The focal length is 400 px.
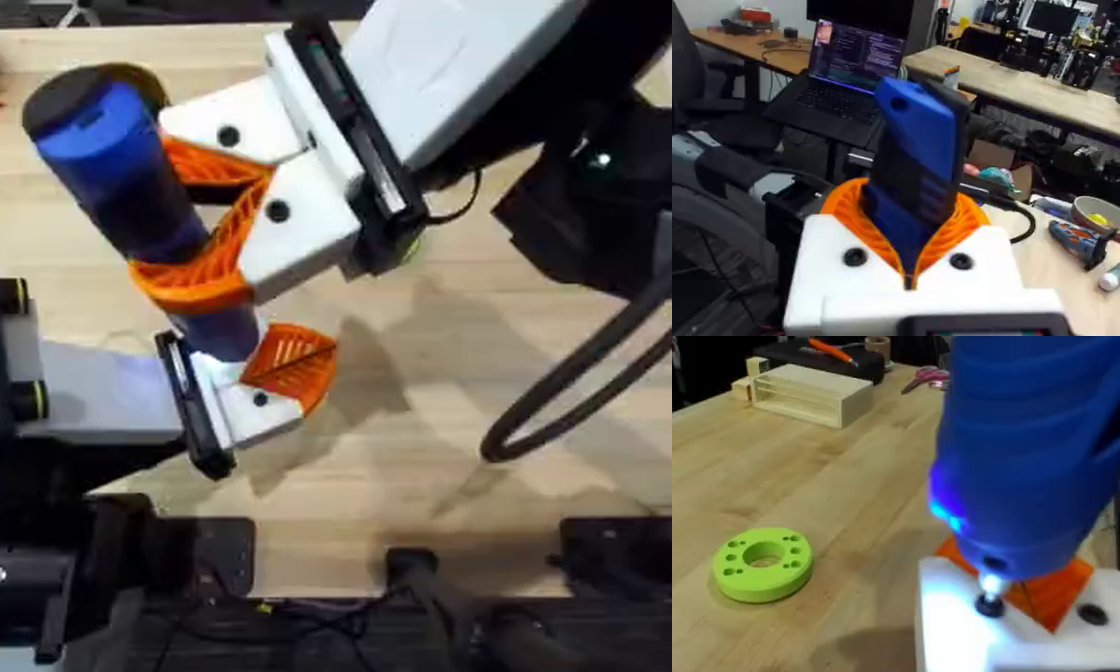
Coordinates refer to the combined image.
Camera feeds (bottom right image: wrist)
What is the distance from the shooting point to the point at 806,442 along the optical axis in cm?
62.2

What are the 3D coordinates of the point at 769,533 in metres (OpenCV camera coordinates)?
(-0.127, 0.030, 0.403)

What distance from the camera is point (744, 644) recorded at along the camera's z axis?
321mm

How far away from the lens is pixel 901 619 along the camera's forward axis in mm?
351

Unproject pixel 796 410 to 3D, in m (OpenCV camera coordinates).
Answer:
(-0.172, -0.162, 0.696)

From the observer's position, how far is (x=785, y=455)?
58.0 cm

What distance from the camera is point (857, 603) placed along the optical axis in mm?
363

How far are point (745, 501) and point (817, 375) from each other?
13.63 inches

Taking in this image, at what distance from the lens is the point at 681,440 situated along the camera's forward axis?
1.970ft

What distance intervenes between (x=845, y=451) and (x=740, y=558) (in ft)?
0.905

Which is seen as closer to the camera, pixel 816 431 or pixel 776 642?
pixel 776 642

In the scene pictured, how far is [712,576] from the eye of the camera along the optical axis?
14.86 inches

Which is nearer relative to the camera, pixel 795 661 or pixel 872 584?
pixel 795 661

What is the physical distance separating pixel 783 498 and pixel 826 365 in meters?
0.386

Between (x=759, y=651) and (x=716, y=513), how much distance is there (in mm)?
200

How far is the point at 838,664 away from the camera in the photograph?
31.0 centimetres

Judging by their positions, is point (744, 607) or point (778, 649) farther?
point (744, 607)
